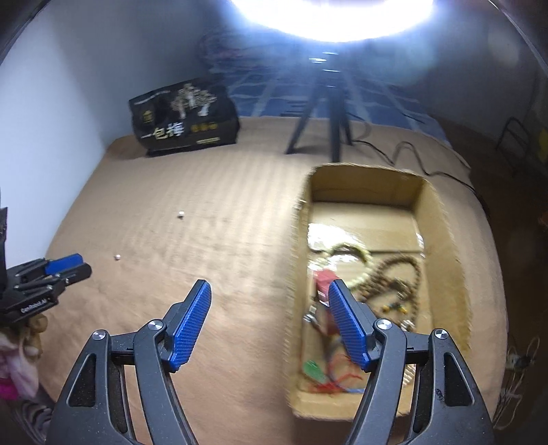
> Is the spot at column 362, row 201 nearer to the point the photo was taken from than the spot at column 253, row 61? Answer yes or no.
yes
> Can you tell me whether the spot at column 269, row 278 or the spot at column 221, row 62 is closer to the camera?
the spot at column 269, row 278
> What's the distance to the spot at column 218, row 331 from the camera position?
~0.210 metres
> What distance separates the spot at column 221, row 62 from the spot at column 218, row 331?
~1.109 metres
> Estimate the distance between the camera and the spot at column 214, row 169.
~0.365 metres
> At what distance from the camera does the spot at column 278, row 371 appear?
~0.179 metres
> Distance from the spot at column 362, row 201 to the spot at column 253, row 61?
~0.925 metres
